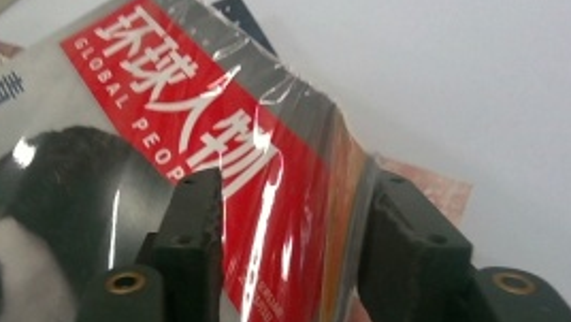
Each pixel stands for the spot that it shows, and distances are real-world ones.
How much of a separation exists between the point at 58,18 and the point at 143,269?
0.27 m

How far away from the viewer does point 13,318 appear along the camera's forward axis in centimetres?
16.6

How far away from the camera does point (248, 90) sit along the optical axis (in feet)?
0.64

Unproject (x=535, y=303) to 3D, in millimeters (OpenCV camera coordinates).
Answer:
(36, 21, 69)

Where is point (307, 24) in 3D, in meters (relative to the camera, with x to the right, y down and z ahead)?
(0.011, -0.072, 0.249)

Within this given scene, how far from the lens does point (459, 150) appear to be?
0.20 metres

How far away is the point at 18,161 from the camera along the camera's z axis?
204mm

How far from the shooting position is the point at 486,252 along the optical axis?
171 mm

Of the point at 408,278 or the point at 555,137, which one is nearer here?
the point at 408,278

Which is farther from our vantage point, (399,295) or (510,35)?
(510,35)

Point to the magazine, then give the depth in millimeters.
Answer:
(116,169), 193 millimeters

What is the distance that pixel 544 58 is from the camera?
0.21 meters

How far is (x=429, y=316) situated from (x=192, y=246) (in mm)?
41

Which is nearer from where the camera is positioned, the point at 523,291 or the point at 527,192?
the point at 523,291

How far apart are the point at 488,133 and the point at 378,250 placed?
12.8 cm

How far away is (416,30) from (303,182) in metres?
0.12

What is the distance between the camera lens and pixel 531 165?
0.19m

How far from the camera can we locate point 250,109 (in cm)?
19.1
